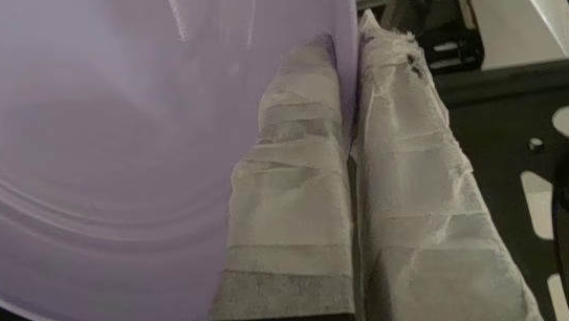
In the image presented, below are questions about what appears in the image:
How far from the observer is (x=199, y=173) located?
0.19m

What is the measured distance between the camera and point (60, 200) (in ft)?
0.67

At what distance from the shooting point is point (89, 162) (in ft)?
0.66

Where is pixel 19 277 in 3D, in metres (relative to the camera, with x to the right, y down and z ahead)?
(-0.076, 0.033, 0.197)

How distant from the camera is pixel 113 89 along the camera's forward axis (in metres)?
0.19

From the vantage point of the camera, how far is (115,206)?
0.651ft

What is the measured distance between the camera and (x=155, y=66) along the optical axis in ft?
0.60

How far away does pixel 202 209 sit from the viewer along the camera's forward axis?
0.609 ft

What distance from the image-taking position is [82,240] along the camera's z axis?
0.656ft

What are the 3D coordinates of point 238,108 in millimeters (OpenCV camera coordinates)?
(-12, -13, 172)

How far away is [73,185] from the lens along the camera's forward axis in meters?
0.20
